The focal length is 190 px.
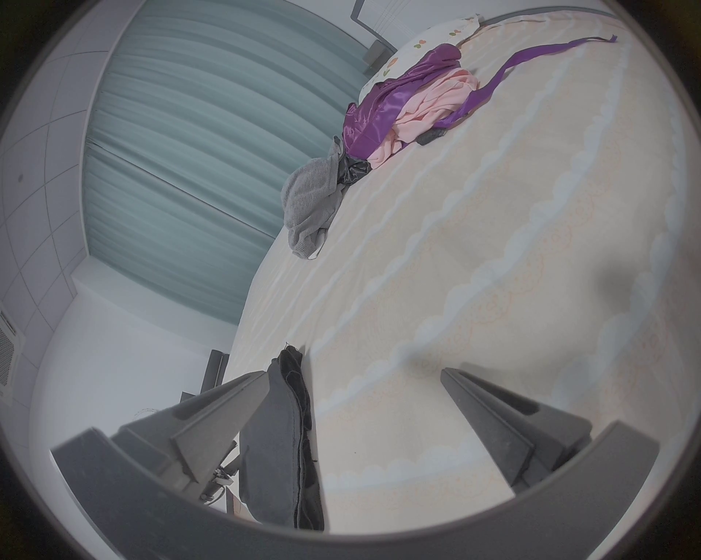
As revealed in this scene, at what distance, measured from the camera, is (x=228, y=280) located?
1.914m

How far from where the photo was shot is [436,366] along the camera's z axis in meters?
0.107

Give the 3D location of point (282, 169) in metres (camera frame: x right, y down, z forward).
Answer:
(-0.526, -0.855, 1.281)

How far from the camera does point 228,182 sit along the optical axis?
4.120 ft

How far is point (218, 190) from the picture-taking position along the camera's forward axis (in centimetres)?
127.7

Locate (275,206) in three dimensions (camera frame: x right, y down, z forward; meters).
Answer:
(-0.631, -0.624, 1.464)

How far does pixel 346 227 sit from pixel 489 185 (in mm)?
229

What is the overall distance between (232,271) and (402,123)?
209.6cm

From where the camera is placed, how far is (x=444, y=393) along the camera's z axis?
0.312 ft

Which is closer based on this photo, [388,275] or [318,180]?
[388,275]

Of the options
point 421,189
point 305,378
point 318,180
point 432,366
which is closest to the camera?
point 432,366

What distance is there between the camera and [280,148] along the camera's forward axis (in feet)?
3.851

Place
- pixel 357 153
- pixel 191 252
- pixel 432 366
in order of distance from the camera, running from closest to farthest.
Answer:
pixel 432 366 → pixel 357 153 → pixel 191 252

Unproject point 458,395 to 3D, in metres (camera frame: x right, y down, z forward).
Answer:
(0.049, 0.052, 0.071)

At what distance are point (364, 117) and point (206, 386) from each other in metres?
2.754

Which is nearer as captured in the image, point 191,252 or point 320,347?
point 320,347

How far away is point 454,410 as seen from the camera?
8.5cm

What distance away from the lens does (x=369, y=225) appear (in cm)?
25.3

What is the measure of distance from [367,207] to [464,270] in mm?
203

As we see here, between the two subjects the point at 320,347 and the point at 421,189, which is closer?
the point at 421,189

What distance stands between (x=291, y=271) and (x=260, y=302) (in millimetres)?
301

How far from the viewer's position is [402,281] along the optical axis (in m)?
0.163

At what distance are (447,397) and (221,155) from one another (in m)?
1.773
